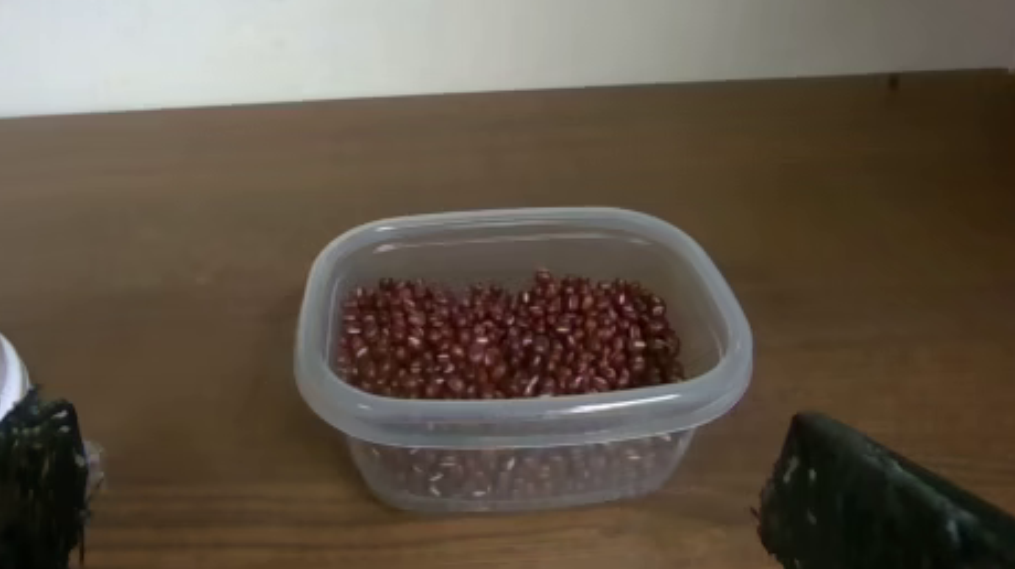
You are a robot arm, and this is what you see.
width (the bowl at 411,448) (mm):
154
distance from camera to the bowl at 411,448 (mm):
242
